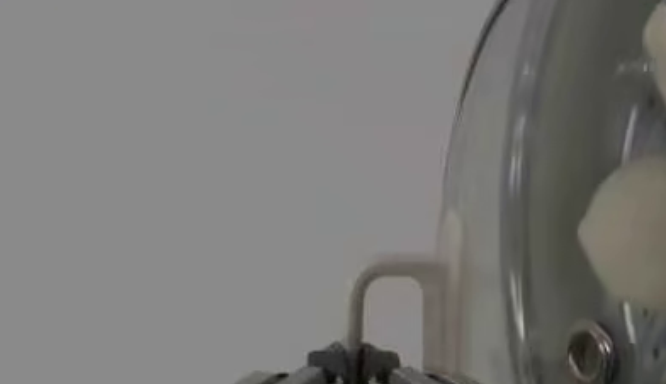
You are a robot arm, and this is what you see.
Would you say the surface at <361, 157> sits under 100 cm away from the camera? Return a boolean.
true
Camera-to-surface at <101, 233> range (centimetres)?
53.6
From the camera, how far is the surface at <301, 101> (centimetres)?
55.0
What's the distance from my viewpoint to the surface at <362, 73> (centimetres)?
55.4
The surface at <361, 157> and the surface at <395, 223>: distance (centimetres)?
7.2
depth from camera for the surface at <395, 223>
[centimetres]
54.3
